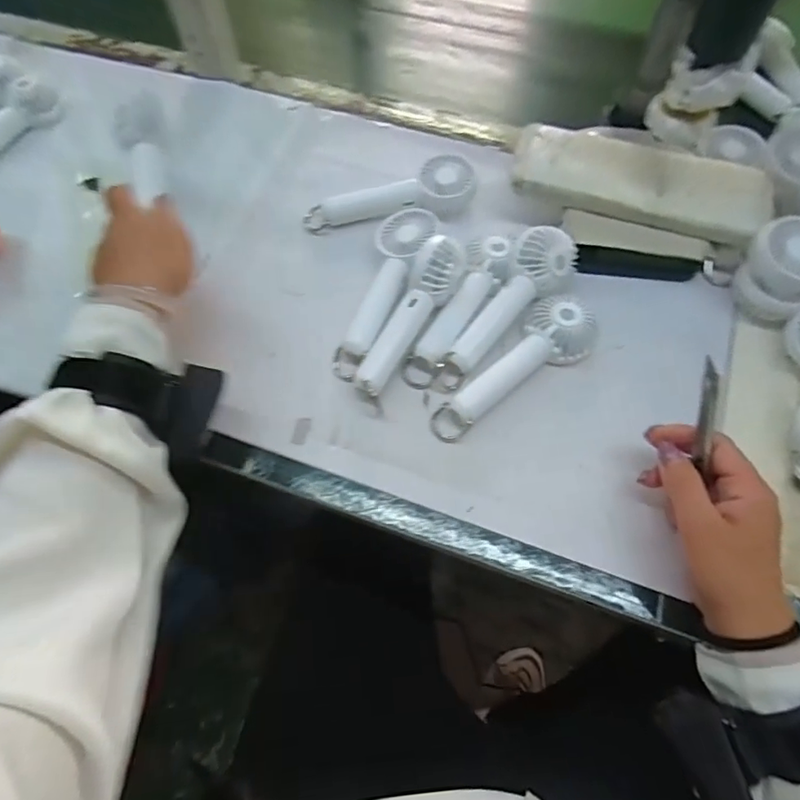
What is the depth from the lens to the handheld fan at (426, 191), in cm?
50.4
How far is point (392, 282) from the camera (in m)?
0.436
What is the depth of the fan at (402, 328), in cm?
43.3
